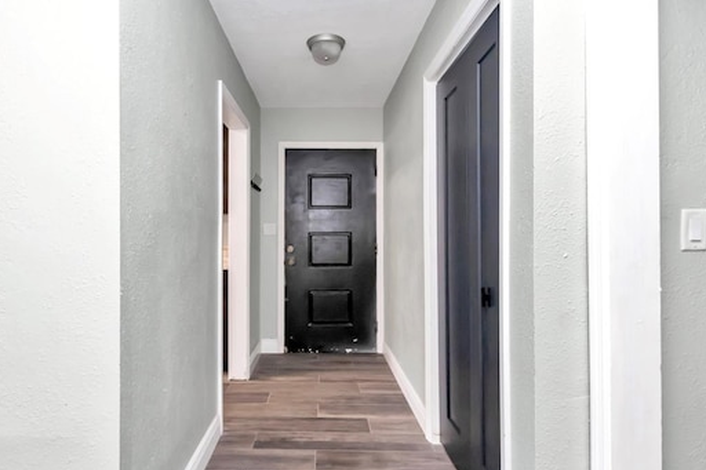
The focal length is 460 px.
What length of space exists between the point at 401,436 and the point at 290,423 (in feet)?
2.09

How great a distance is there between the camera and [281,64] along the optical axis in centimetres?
309

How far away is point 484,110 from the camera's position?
1.79 meters

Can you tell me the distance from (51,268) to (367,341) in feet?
10.9

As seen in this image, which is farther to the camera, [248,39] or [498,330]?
[248,39]

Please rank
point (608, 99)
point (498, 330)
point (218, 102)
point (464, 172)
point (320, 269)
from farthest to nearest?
1. point (320, 269)
2. point (218, 102)
3. point (464, 172)
4. point (498, 330)
5. point (608, 99)

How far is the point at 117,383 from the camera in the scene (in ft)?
4.20

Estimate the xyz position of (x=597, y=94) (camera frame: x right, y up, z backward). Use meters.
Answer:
(0.62, 0.36, -1.22)

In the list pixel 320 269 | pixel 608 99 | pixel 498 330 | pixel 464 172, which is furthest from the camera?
pixel 320 269

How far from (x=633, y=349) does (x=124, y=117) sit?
59.4 inches

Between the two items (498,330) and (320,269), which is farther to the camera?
(320,269)

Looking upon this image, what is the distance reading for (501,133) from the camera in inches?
58.0

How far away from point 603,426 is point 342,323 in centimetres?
316

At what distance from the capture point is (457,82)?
6.91 feet

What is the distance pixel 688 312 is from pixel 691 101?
0.56 meters

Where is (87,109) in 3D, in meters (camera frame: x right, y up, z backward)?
(-0.75, 0.35, -1.25)

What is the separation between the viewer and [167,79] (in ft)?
5.40

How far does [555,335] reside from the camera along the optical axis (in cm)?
127

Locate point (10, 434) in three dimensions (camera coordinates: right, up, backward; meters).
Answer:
(-0.97, -0.57, -1.26)

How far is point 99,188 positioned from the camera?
126 centimetres

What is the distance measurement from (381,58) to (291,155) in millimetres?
1496

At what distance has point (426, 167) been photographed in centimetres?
248

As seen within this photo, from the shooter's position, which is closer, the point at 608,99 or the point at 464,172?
the point at 608,99
